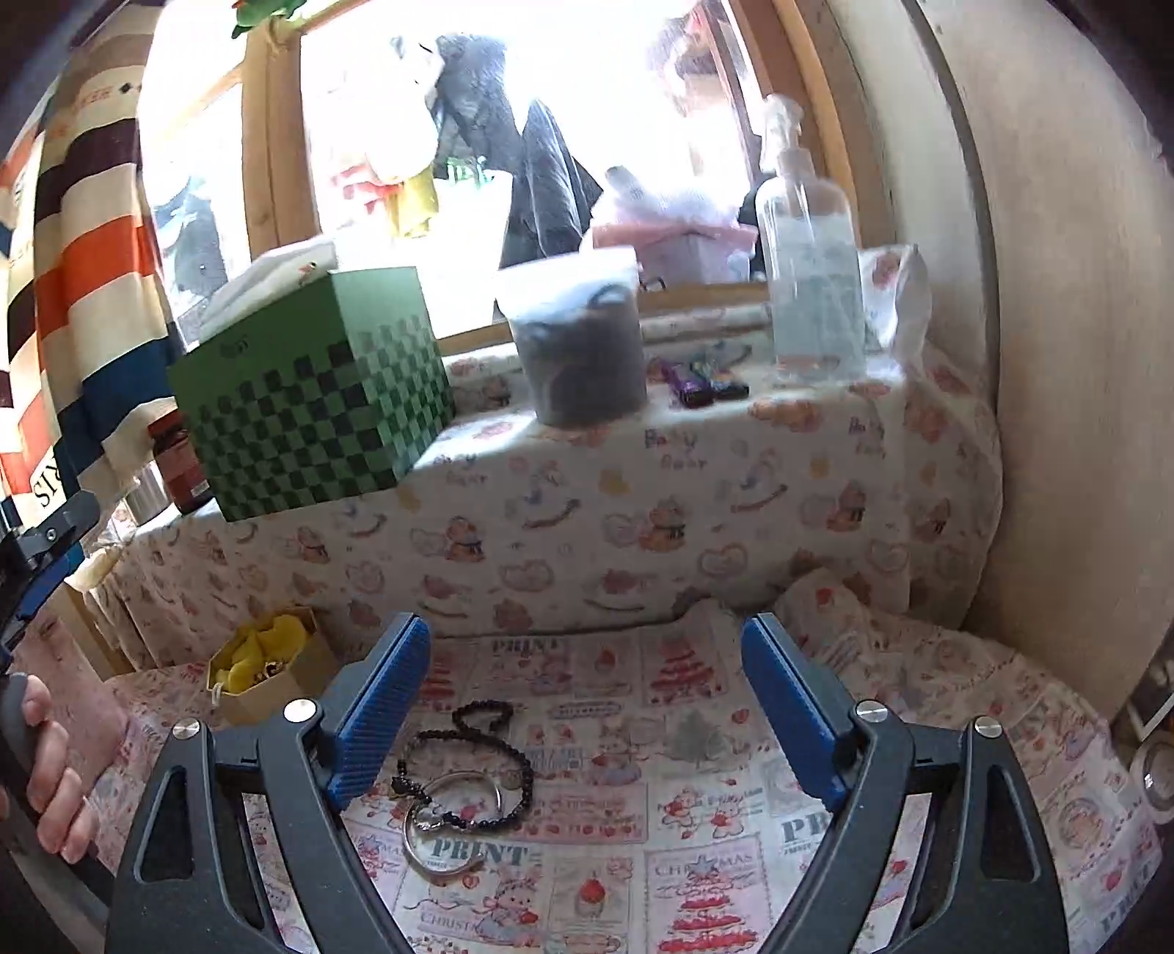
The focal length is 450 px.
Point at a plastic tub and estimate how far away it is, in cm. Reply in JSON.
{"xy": [572, 316], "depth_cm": 24.5}
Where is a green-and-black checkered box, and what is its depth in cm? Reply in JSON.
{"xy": [320, 398], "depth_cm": 22.3}
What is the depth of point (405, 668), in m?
0.092
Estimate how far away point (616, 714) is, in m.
0.243
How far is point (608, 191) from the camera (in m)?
0.374
